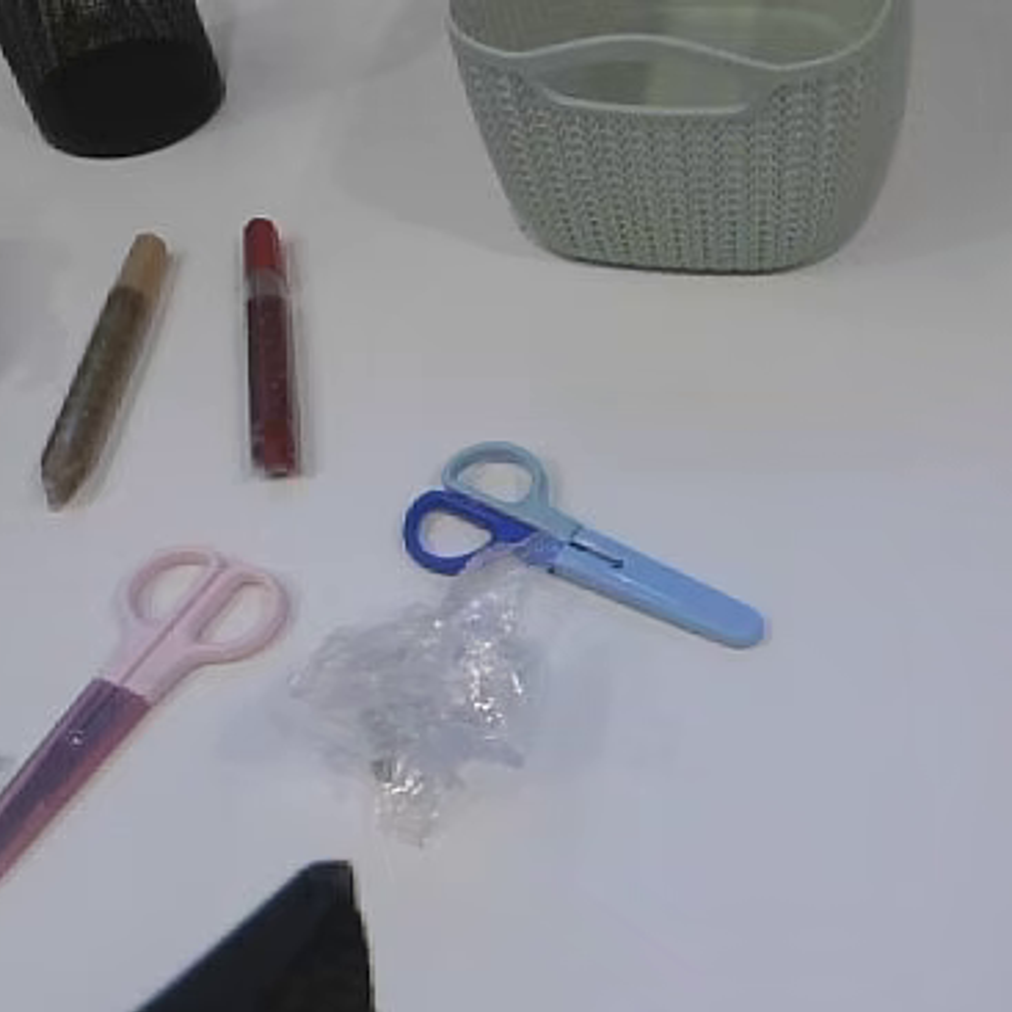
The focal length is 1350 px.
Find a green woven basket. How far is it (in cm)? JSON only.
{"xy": [682, 125], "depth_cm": 44.2}
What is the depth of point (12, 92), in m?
0.602
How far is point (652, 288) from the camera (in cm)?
50.4
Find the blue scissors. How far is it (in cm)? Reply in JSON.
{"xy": [583, 552], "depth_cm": 42.1}
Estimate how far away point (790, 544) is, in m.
0.429
